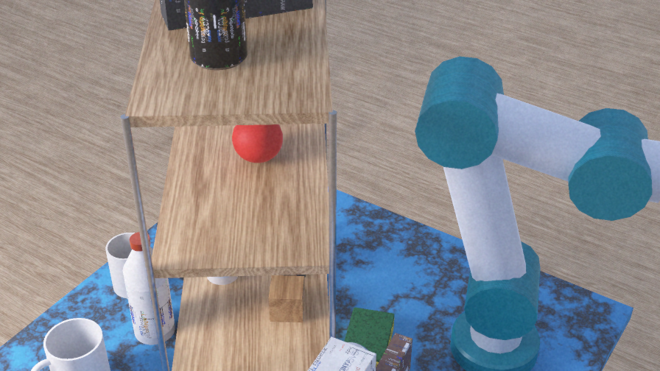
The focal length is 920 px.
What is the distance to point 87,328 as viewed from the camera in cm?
139.0

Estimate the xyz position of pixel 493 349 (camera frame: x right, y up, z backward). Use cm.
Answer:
(25.0, -25.1, -140.5)

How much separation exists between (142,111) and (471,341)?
648 mm

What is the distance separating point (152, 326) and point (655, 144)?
0.796 m

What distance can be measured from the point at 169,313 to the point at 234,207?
9.43 inches

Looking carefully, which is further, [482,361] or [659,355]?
[659,355]

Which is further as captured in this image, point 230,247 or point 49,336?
point 49,336

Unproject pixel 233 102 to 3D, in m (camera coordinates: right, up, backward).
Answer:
(-0.115, 0.100, -1.103)

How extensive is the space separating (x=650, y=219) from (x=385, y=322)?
5.049ft

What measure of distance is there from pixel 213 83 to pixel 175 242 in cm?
25.5

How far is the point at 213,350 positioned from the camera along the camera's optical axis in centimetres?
144.0

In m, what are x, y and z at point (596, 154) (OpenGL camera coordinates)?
(0.338, 0.039, -1.165)

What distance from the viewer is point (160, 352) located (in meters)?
1.319

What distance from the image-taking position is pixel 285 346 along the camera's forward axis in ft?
4.744

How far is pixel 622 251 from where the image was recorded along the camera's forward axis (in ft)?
8.591

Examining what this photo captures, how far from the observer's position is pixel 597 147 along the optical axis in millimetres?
1177

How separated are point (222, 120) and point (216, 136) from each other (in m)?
0.395

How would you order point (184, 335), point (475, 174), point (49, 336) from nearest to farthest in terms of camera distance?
point (475, 174)
point (49, 336)
point (184, 335)

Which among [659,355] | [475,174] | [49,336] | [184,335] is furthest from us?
[659,355]

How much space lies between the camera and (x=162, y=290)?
1416 mm

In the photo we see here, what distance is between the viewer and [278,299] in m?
1.457

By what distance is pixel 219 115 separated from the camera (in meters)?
1.084

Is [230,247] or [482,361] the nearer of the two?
[230,247]
